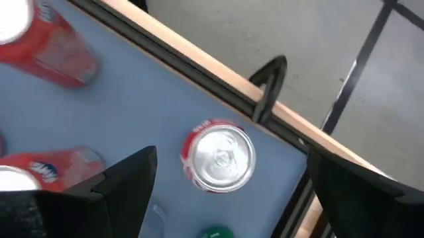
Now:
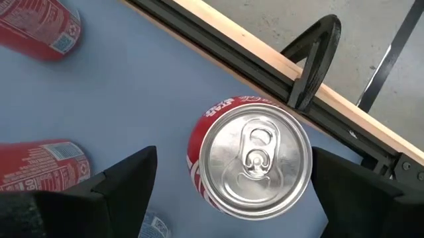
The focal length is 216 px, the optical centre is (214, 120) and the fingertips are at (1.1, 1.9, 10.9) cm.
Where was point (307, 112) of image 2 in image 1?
[267, 124]
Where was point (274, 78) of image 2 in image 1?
[242, 100]
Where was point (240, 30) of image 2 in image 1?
[217, 64]
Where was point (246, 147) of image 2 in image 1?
[217, 149]
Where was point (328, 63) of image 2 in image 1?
[278, 91]
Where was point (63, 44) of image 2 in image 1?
[86, 76]
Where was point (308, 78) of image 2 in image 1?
[266, 100]
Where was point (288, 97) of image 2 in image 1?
[252, 113]
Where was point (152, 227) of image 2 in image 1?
[153, 211]
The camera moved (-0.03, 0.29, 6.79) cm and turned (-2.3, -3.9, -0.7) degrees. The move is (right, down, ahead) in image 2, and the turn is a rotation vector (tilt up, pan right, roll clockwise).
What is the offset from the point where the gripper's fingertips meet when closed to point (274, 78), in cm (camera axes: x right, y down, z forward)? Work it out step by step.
Match in image 1: (242, 100)
Lens distortion: small, but the shift is too small to rely on once the turn is undone
Depth by eye ≈ 18.9 cm
Right of the camera = (x - centre x) × depth / focal length = (274 - 214) × 18.9 / 216 = 5.2 cm
Down from the camera = (y - centre y) × depth / focal length = (78 - 120) × 18.9 / 216 = -3.7 cm
Offset = (right, down, depth) - fingertips = (5.2, -3.7, 18.9) - (1.1, 1.9, 10.9) = (4.1, -5.6, 8.0) cm
Is that point where the fingertips would close? no
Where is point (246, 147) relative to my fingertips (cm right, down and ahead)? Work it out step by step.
Match in image 1: (217, 149)
Lens distortion: small, but the shift is too small to rely on once the turn is undone
Depth by eye ≈ 7.9 cm
Right of the camera = (x - centre x) × depth / focal length = (246 - 214) × 7.9 / 216 = 1.2 cm
Down from the camera = (y - centre y) × depth / focal length = (147 - 120) × 7.9 / 216 = 1.0 cm
Offset = (right, down, depth) - fingertips = (1.2, 1.0, 7.9) - (1.1, 1.9, 10.9) = (0.1, -0.9, -3.0) cm
Is that point where the fingertips would close? no
